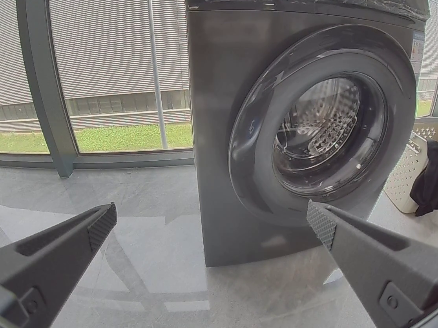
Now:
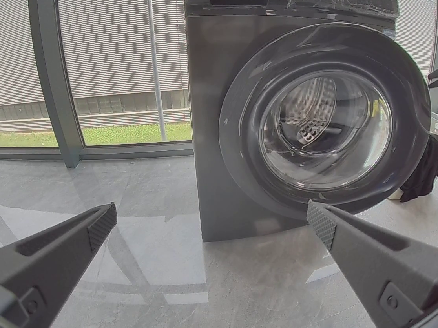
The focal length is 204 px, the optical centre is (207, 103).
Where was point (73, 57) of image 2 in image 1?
[70, 57]
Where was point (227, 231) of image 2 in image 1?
[232, 254]
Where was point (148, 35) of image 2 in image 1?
[146, 35]
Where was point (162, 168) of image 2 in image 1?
[161, 179]
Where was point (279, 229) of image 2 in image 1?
[288, 248]
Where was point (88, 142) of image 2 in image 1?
[82, 149]
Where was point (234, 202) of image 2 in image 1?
[242, 227]
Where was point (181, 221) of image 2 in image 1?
[182, 240]
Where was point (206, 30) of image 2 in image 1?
[213, 29]
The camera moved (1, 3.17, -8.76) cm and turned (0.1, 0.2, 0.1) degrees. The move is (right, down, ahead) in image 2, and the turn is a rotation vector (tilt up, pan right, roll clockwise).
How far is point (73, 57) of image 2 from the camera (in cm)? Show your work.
In image 1: (70, 57)
Lens distortion: too large to triangulate
Depth by eye ≈ 100.0 cm
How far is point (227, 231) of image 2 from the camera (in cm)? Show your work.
In image 1: (232, 254)
Lens distortion: too large to triangulate
Depth by eye ≈ 60.3 cm
